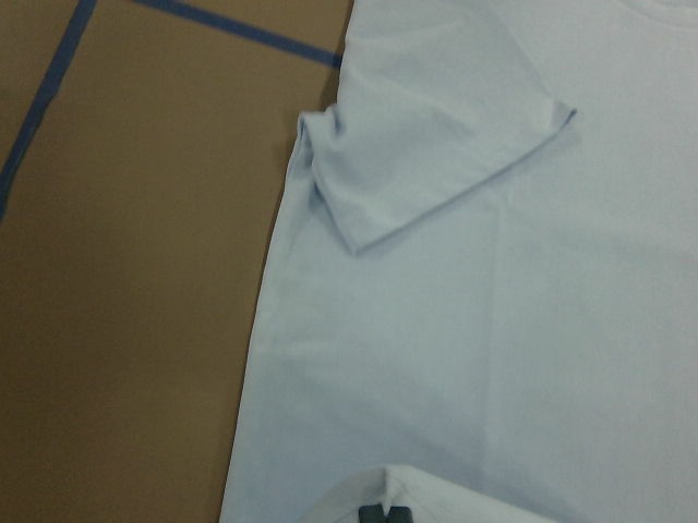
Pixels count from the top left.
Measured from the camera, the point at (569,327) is 31.3 centimeters away.
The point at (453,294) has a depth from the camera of 30.2 centimeters.
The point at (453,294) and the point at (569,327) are 7.8 centimeters apart.
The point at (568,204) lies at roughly 33.2 centimeters from the camera.
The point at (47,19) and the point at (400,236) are 23.8 centimeters apart.
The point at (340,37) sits 32.4 centimeters from the camera.
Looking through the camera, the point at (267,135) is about 29.9 centimeters away.
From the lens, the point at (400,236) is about 30.3 centimeters away.
